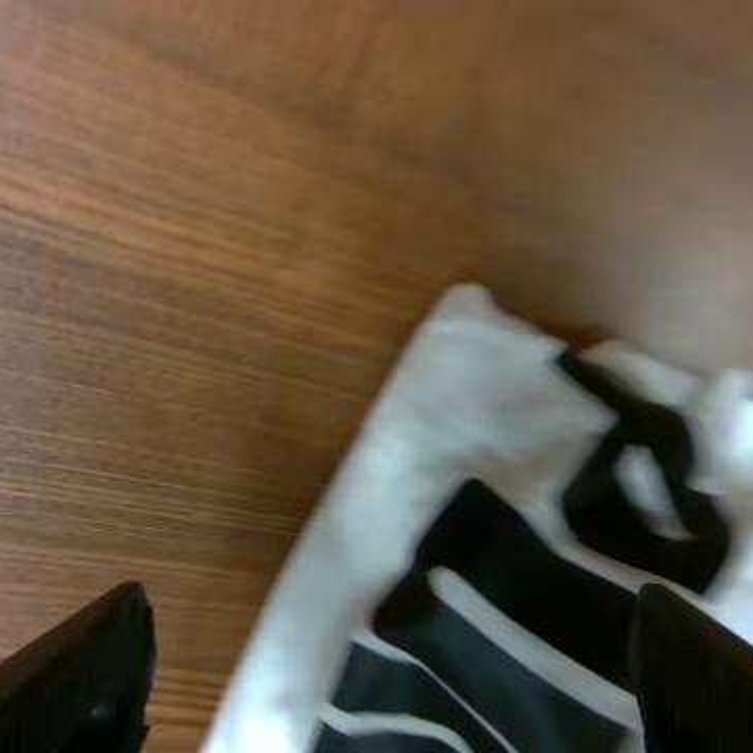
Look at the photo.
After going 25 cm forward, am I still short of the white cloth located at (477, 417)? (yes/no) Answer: No.
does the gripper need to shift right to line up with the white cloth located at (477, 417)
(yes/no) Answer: Yes.
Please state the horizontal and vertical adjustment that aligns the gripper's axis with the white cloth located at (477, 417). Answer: Right by 2.4 cm; down by 2.7 cm.
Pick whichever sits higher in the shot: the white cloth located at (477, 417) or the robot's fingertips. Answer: The white cloth located at (477, 417).
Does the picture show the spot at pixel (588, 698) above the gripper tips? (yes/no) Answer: No.
